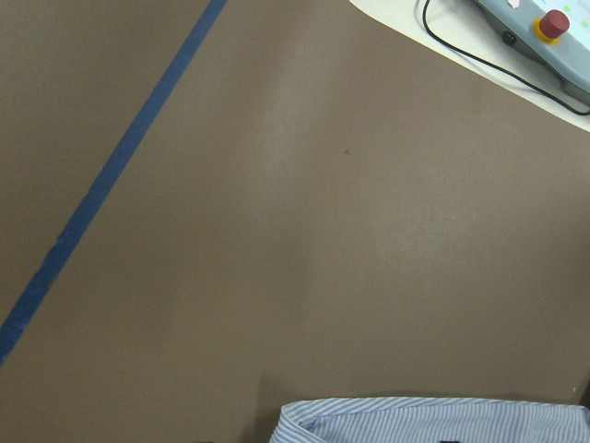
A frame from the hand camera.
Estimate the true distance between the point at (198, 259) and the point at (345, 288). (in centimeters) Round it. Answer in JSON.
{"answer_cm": 9}
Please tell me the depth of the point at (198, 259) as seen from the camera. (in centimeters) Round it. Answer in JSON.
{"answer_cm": 24}
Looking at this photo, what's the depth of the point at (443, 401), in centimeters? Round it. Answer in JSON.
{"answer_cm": 24}
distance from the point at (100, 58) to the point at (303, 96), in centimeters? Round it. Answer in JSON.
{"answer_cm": 13}
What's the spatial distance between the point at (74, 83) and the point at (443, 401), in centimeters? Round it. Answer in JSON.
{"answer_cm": 28}
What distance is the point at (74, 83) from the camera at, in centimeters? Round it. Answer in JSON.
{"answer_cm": 25}
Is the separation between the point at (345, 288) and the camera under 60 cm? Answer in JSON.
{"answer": true}
